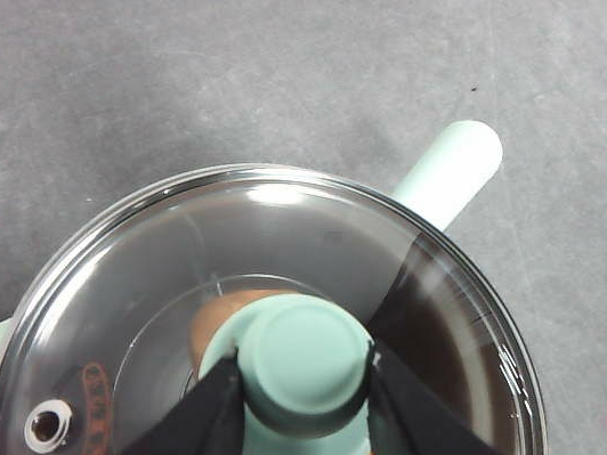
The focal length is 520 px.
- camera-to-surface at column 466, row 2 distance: 45.8 centimetres.
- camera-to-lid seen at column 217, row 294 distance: 17.5 centimetres.
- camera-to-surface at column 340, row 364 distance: 10.9 centimetres.
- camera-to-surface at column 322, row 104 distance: 38.5 centimetres.
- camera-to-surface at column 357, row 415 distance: 11.6 centimetres.
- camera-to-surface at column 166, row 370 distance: 16.1 centimetres.
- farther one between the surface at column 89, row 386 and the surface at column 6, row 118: The surface at column 6, row 118.
